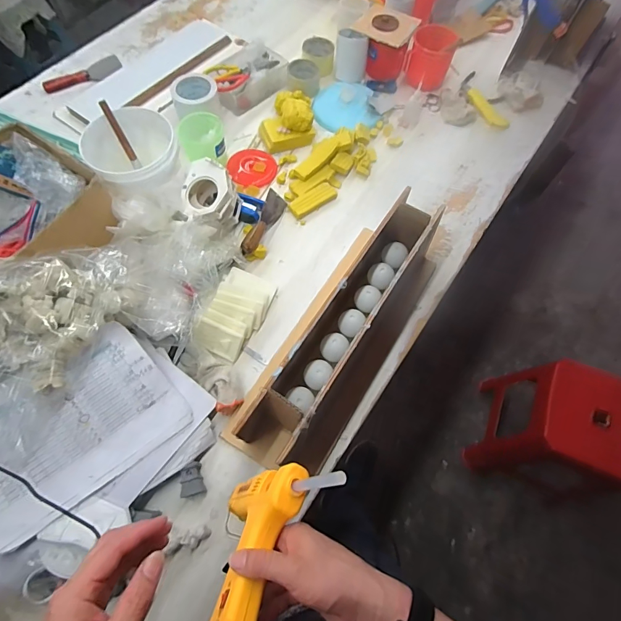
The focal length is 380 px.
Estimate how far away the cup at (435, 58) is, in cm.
102.8
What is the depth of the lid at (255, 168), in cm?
92.1
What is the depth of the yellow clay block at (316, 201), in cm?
88.8
